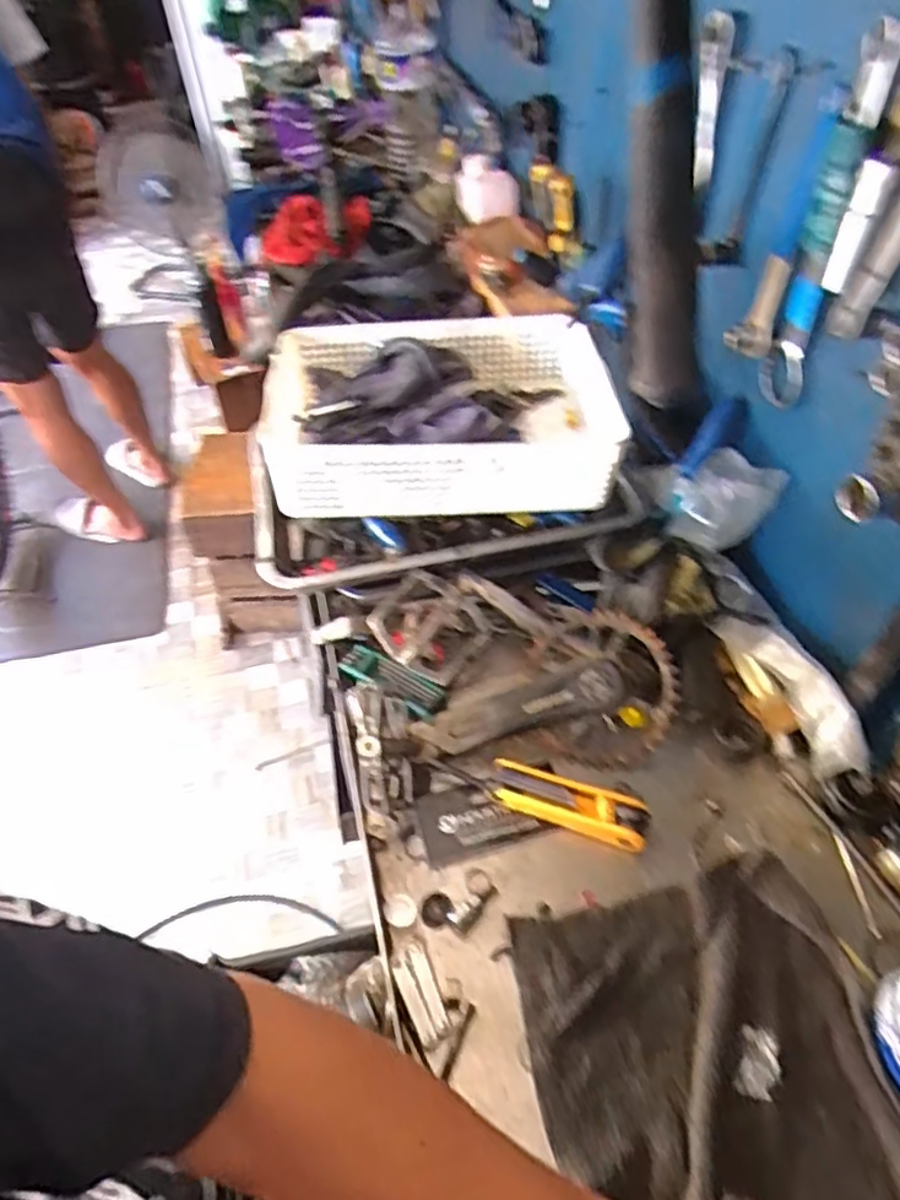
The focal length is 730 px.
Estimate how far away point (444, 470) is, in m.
0.703
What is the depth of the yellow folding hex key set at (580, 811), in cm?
61.1
